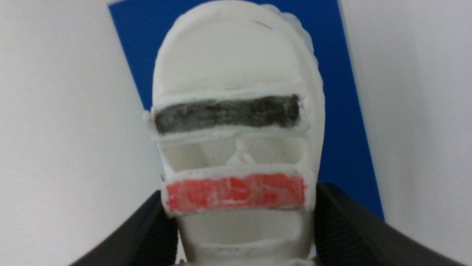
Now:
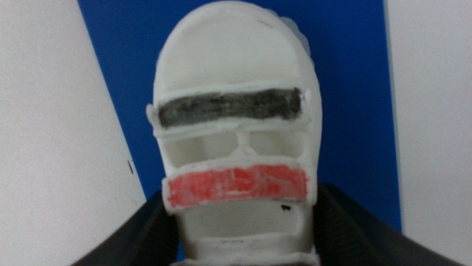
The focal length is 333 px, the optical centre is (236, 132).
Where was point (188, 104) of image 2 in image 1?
moved
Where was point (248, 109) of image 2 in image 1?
moved
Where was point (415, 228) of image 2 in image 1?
[396, 219]
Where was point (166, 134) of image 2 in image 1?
moved
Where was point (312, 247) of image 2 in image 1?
on the gripper
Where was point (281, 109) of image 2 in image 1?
moved
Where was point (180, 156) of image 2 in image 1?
moved
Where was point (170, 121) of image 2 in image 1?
moved
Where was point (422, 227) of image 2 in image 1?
[401, 217]
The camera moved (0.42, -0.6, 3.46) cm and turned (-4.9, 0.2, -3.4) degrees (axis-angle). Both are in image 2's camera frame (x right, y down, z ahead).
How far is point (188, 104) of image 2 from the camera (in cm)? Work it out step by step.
In image 1: it moved, so can't triangulate
Depth by eye: about 9.2 cm
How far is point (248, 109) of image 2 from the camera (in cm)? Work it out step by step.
In image 1: it moved, so can't triangulate
Depth by eye: about 9.0 cm
